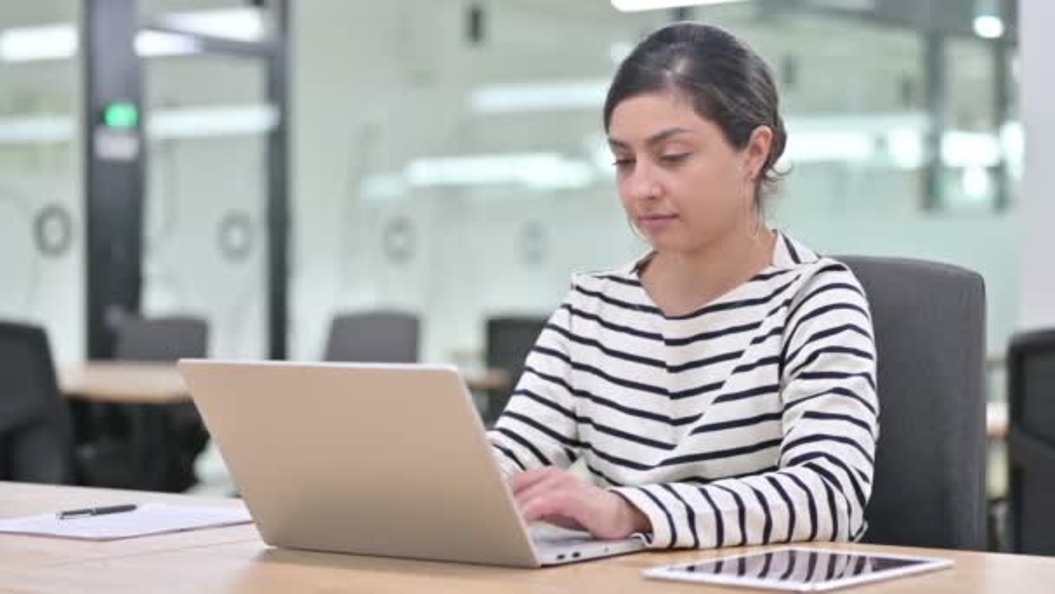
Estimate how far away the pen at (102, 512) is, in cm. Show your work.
Edges: (56, 515), (137, 506)
True size parallel to the image plane ≈ 9.7 cm
Apparent size = √((137 − 56)² + (515 − 506)²) = 81 px
Focal length ≈ 1700 px
Distance = focal length × true size / apparent size = 1700 × 9.7 / 81 = 203.6 cm
